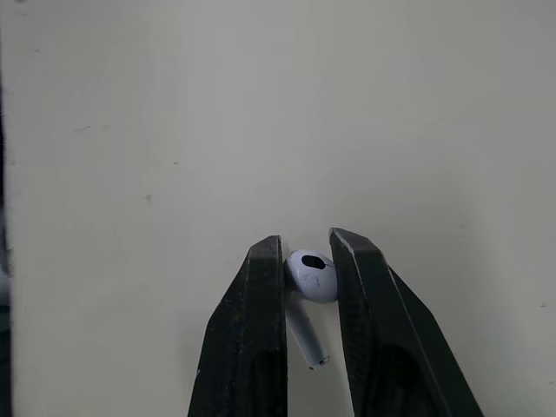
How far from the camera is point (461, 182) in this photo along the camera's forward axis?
116mm

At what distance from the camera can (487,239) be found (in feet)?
0.364

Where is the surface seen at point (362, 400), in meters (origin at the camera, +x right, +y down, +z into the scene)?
(0.017, 0.039, 0.069)

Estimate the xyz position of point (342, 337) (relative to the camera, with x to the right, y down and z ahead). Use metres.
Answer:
(0.016, 0.031, 0.083)

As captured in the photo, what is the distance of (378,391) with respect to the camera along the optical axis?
65 mm

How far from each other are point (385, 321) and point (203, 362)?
34mm

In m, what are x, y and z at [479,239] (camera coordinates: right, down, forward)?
(0.066, 0.010, 0.111)

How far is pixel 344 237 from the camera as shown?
3.40 inches

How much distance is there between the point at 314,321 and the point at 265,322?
4.0 centimetres

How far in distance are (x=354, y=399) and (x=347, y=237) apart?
37 mm

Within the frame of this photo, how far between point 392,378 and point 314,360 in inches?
1.35

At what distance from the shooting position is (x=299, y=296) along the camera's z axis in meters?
0.088

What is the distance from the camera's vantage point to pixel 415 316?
0.211 ft

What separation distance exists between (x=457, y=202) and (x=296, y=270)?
0.210ft

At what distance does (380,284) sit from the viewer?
7.0 cm

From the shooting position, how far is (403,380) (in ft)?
0.201

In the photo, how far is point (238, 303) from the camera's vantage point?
7.0 centimetres

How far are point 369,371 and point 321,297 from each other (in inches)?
1.00
